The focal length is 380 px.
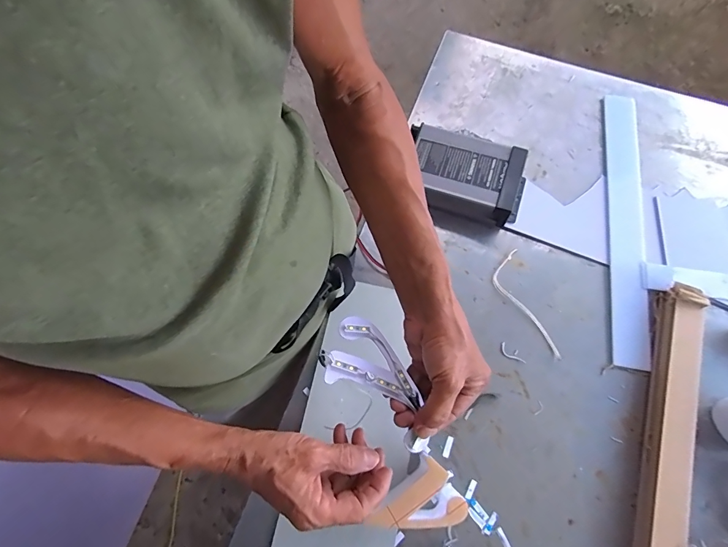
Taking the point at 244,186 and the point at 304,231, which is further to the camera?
the point at 304,231

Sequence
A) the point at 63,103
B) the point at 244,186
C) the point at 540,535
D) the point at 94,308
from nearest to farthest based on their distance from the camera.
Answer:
the point at 63,103
the point at 94,308
the point at 244,186
the point at 540,535

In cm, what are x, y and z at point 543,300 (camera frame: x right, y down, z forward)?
(25.3, 3.9, 54.4)

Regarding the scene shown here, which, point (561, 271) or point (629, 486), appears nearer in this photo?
point (629, 486)

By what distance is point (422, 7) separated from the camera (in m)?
1.834

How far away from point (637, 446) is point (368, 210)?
1.473 feet

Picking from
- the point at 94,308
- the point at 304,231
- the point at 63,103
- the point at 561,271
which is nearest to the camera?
the point at 63,103

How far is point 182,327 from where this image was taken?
28.1 centimetres

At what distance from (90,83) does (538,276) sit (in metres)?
0.545

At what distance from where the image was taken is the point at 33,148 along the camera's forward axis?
0.167 meters

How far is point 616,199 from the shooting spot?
593mm

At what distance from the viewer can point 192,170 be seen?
24.4 centimetres

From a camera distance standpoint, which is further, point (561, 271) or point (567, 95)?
point (567, 95)

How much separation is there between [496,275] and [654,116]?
1.358ft

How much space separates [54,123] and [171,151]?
59 millimetres

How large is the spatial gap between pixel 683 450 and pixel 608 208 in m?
0.336

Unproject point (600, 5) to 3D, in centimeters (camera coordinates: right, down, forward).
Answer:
(109.3, -124.0, 177.8)

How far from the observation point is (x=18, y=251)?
0.195m

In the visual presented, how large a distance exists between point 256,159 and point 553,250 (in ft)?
1.493

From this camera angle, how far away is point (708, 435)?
0.492 m

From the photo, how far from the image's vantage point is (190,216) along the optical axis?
27.2 centimetres

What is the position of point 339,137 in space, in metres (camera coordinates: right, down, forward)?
(-0.024, -0.137, 0.387)

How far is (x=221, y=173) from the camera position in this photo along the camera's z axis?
0.270m
